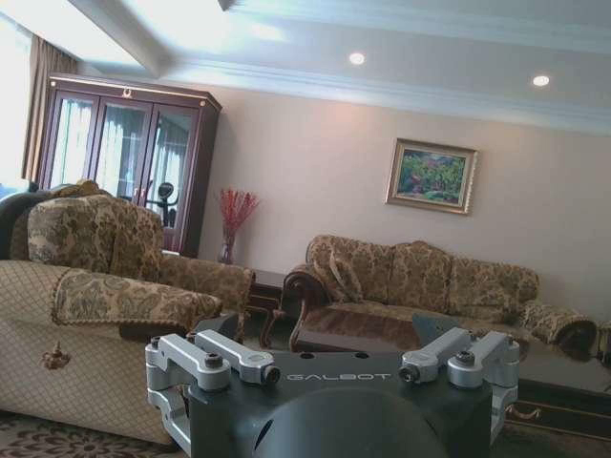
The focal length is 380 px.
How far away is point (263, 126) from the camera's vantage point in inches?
149.28

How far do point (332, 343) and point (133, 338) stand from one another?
0.81 m

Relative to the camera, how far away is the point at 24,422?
156.5 cm

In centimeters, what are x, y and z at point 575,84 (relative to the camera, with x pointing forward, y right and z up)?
(311.6, 224.9, 125.3)

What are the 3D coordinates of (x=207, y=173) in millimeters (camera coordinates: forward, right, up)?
(3744, -985, 606)

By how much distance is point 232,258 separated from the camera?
3784 millimetres

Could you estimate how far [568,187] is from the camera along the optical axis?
3563mm

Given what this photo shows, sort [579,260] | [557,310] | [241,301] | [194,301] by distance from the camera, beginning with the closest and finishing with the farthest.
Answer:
1. [194,301]
2. [241,301]
3. [557,310]
4. [579,260]

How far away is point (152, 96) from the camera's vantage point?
342.8 cm

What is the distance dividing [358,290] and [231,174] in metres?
1.78

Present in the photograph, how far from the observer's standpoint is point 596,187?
3.54 meters

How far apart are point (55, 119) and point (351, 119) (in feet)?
9.38

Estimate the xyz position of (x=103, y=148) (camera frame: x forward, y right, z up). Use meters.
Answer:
(3.526, -1.915, 0.808)

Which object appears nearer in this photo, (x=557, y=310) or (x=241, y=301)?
(x=241, y=301)

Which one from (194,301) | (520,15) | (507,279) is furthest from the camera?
(507,279)

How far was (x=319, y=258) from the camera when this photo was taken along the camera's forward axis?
315.4 cm

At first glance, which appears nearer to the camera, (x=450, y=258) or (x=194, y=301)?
(x=194, y=301)

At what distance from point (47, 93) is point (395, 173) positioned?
3.43m

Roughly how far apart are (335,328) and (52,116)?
11.296 feet

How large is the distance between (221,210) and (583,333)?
3218 mm

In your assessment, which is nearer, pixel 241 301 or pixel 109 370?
pixel 109 370

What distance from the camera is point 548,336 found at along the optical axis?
269.3cm

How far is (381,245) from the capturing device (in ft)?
11.41
